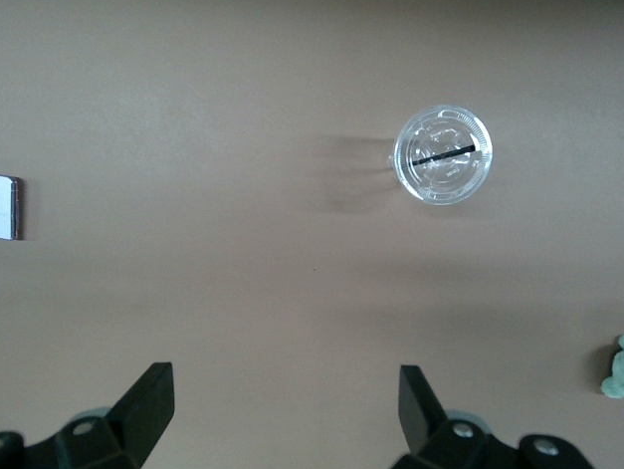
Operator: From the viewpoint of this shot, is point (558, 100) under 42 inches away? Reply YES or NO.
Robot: YES
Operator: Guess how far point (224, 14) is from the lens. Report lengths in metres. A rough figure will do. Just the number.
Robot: 0.50
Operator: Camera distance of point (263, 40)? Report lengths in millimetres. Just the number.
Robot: 502
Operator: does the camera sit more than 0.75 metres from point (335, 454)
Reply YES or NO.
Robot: NO
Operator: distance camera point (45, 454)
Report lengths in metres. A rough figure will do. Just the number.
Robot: 0.10
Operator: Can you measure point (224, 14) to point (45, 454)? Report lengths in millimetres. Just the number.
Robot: 526
